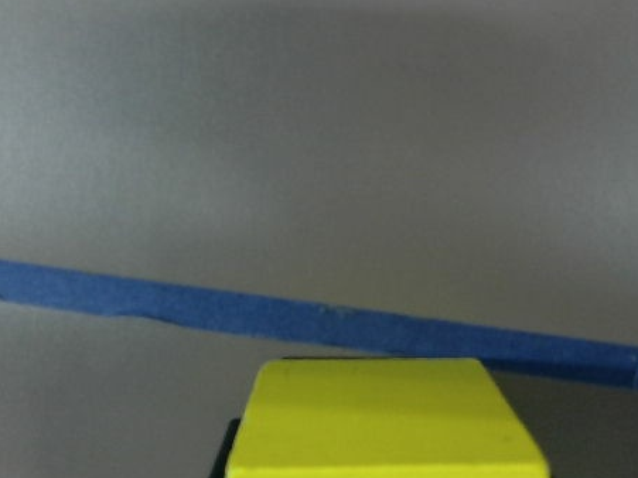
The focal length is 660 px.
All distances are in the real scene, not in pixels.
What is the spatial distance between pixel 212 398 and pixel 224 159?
0.188 feet

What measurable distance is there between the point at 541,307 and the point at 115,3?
11.9cm

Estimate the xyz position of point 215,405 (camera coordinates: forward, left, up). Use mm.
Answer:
(159, 25, -40)

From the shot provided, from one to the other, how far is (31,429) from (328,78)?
0.368 ft

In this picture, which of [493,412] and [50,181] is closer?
[493,412]

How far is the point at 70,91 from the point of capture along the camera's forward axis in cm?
15.1

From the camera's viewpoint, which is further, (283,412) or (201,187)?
(201,187)

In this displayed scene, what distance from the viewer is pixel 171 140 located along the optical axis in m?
0.151

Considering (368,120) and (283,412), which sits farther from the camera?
(368,120)

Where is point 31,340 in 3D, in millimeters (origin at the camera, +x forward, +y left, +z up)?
(161, 70, -25)

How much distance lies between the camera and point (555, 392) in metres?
0.151

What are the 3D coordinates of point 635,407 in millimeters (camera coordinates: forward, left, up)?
(150, -72, -38)

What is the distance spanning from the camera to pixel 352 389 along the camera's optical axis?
0.134m

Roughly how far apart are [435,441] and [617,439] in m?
0.064

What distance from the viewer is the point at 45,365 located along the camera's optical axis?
161 millimetres

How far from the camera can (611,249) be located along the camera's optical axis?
14.6 centimetres

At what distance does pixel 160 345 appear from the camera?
0.518 feet

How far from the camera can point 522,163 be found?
0.476ft

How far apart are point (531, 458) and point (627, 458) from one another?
61 millimetres

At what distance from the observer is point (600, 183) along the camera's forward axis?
144 mm

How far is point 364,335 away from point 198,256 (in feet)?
0.141
